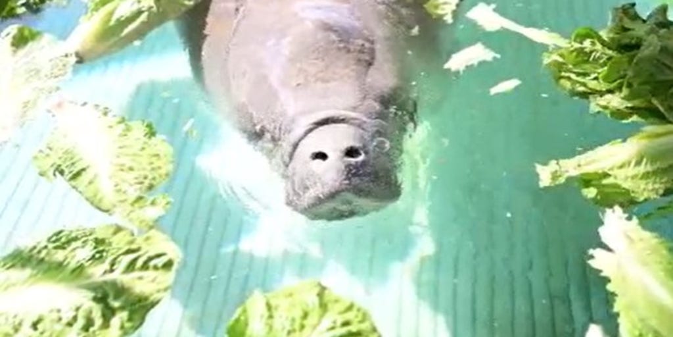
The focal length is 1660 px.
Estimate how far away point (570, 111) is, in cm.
264.5
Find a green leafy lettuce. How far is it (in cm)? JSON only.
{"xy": [109, 162], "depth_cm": 231.4}
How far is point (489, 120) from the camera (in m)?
2.672
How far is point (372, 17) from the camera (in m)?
2.488
